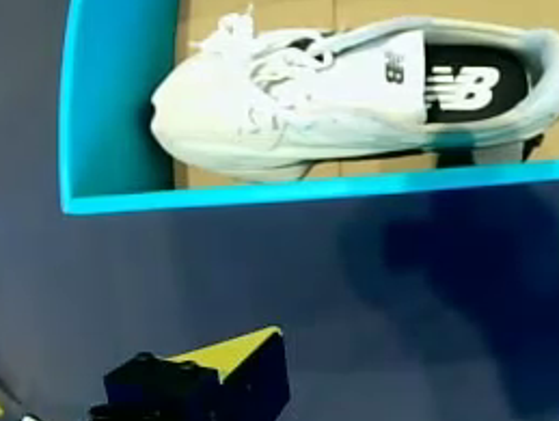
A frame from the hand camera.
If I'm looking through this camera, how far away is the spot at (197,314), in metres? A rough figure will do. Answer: 0.39 m.
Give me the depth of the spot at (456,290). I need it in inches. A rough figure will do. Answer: 13 in.
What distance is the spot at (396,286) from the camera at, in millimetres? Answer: 342 mm.
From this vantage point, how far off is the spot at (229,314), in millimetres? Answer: 383 mm.
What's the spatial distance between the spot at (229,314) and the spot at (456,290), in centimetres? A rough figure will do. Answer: 19 cm.
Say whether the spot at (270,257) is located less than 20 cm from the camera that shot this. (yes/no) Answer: No.
